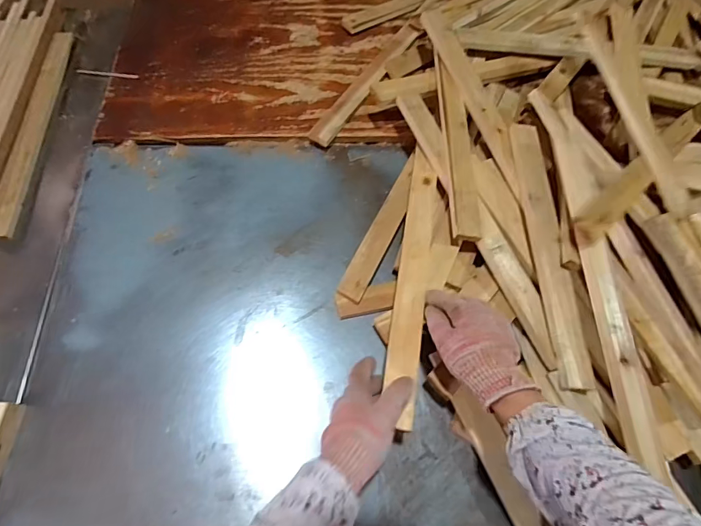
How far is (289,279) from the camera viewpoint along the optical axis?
0.618m

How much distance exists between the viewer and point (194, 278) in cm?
59.3

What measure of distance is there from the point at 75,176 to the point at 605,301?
0.823m

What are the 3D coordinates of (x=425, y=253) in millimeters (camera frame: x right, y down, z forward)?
(105, -14, 584)

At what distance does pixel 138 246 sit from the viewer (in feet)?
1.942

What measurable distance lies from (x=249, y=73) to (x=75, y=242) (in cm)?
45.9

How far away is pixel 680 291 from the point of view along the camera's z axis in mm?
619

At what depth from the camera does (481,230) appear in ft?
2.008

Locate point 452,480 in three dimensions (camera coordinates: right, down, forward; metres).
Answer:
(0.130, 0.282, 0.529)

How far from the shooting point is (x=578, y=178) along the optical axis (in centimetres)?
60.3

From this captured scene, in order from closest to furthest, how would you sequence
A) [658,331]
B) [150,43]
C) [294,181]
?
[658,331]
[294,181]
[150,43]

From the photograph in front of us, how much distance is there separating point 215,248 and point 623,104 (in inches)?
28.15

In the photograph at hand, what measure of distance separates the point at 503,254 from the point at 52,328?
2.171 ft

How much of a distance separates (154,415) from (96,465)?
3.31 inches

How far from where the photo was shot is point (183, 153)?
684 millimetres

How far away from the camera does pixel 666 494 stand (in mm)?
338

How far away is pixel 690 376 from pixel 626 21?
0.711 meters

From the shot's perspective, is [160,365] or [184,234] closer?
[160,365]

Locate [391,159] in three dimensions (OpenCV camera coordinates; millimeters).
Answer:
(71, -192, 742)

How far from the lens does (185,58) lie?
2.533ft

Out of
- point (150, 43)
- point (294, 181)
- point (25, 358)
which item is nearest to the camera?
point (25, 358)

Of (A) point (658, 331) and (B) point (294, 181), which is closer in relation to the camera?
(A) point (658, 331)

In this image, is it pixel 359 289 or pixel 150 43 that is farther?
pixel 150 43
